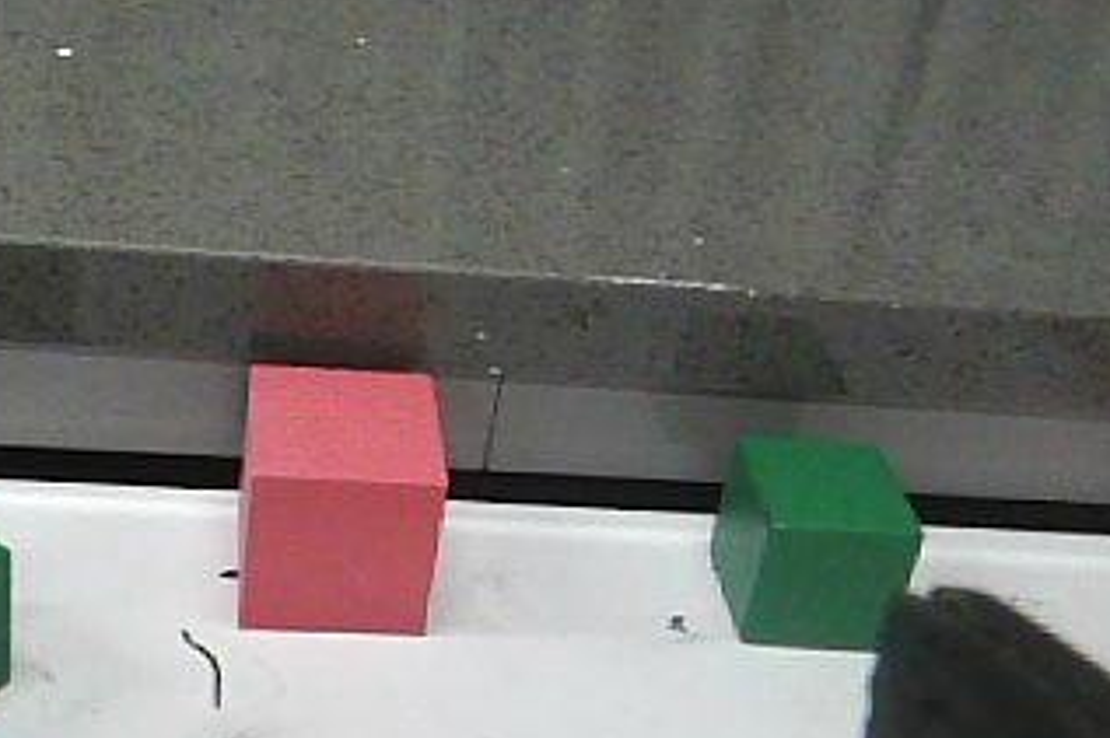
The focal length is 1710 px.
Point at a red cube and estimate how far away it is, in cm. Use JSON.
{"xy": [348, 477], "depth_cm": 50.7}
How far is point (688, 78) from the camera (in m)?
0.713
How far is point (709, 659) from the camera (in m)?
0.544
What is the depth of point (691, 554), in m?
0.588
